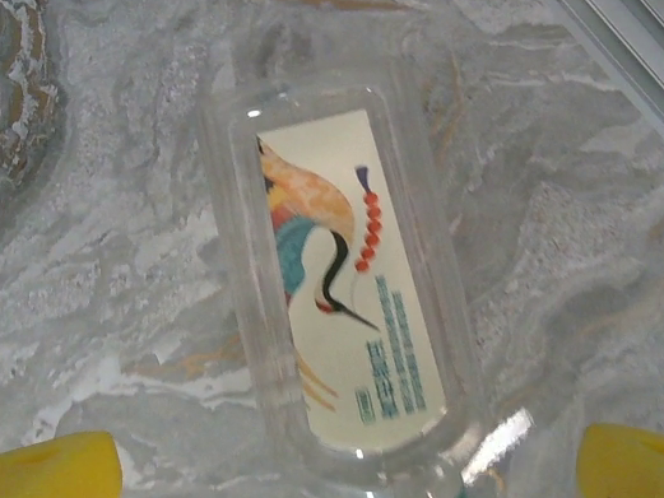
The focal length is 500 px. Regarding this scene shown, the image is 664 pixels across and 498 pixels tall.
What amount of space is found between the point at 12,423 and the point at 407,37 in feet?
0.633

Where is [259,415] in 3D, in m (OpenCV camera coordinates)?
(-0.025, 0.058, 0.172)

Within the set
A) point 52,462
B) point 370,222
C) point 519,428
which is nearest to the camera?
point 52,462

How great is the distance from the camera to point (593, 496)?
87 mm

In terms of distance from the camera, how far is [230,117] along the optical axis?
17.4cm

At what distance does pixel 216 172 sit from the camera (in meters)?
0.174

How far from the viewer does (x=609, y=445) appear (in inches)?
3.21

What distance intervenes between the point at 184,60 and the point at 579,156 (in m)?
0.141

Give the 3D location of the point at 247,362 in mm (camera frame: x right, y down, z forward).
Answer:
(-29, 39, 172)

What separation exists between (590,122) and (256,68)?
118 millimetres

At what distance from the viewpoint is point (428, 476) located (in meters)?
0.117

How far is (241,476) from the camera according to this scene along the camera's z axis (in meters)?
0.171

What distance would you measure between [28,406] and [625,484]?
182mm

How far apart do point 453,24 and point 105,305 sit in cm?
15.5

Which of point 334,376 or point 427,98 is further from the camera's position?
point 427,98

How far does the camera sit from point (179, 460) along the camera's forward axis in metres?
0.172

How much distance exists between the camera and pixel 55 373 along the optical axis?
0.570ft

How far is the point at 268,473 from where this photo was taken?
0.562 feet

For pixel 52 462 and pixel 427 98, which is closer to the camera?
pixel 52 462

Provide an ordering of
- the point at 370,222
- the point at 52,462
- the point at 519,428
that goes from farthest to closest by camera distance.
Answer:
the point at 519,428 → the point at 370,222 → the point at 52,462

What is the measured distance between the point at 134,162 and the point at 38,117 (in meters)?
0.037

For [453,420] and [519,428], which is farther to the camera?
[519,428]

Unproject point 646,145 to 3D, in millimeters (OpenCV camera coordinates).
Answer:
(110, -36, 171)
